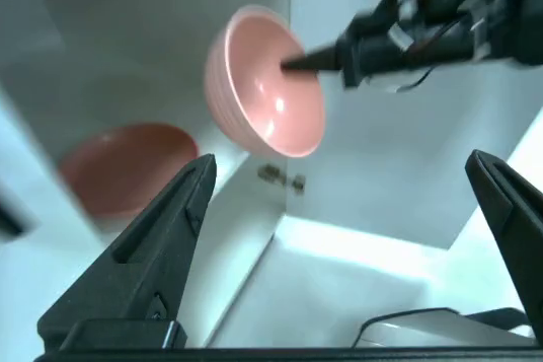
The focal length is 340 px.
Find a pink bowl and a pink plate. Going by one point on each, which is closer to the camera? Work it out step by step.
Pink bowl: at (265, 102), depth: about 37.9 cm
Pink plate: at (124, 164), depth: about 44.4 cm
Depths: 37.9 < 44.4
Closer: pink bowl
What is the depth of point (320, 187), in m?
0.69
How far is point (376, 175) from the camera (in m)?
0.65
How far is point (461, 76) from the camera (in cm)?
49.3
